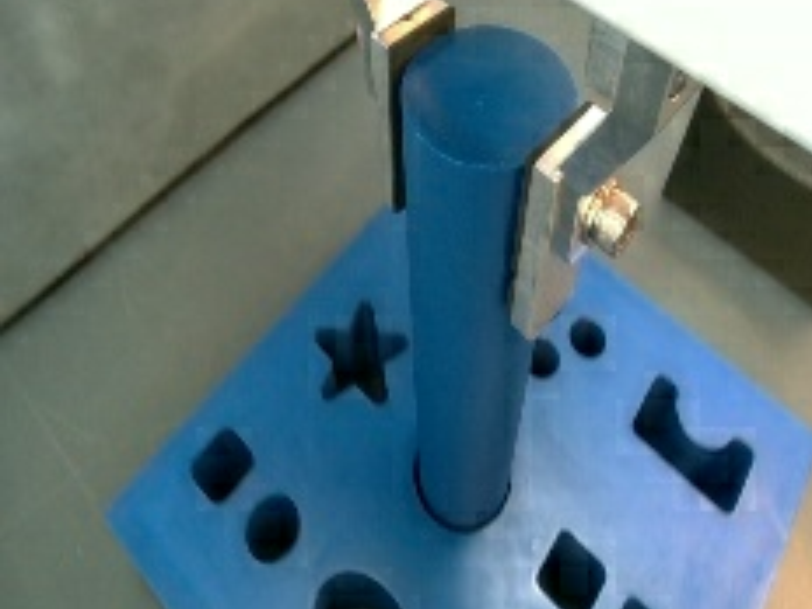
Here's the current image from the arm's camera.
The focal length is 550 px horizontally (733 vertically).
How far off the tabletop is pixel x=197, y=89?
1 in
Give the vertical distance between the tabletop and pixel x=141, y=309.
0 in
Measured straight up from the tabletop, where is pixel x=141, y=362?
0 in
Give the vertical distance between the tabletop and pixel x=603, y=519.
2 in
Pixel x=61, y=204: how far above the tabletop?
1 in
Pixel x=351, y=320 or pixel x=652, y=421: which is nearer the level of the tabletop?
Pixel x=652, y=421
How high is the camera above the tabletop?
11 in
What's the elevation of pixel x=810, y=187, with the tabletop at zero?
2 in
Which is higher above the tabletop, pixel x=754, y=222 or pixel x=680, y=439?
Pixel x=680, y=439
